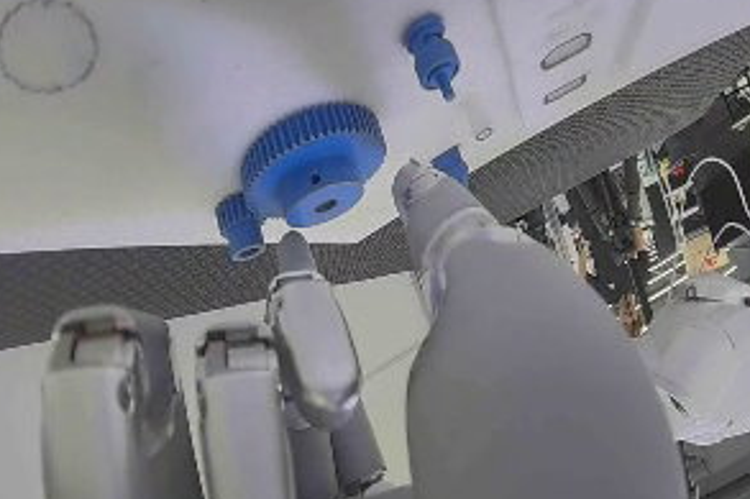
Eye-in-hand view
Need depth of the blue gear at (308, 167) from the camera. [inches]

Looks like 4.8in.

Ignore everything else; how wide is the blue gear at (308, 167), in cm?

5.6cm or so.

